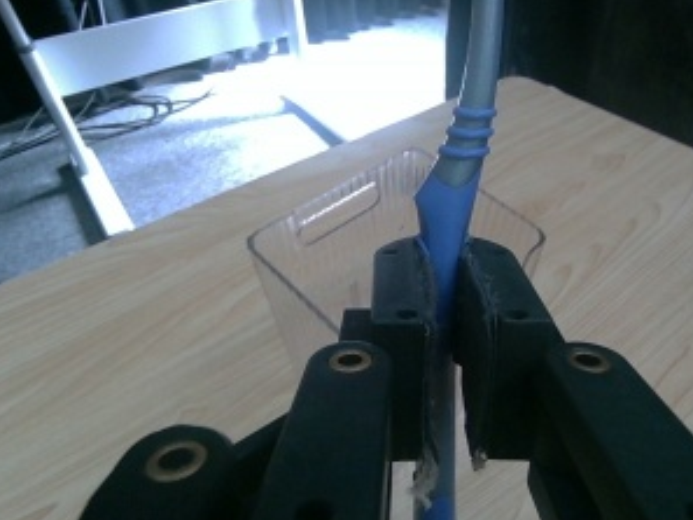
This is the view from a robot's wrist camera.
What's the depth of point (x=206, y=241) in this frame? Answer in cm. I'd say 41.2 cm.
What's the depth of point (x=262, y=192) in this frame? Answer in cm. I'd say 45.5 cm.
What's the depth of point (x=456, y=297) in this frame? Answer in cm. I'd say 9.8 cm.
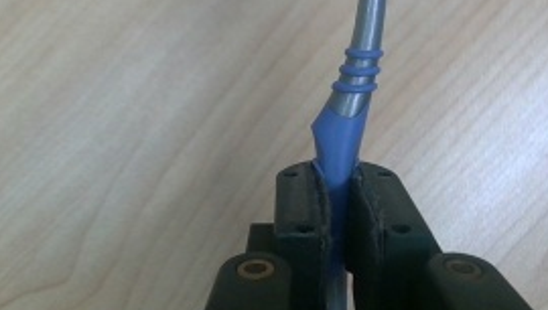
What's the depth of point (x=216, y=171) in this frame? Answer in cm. I'd say 15.5 cm.
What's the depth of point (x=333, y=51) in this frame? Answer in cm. I'd say 15.3 cm.
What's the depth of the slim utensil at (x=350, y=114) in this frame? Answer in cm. I'd say 9.3 cm.
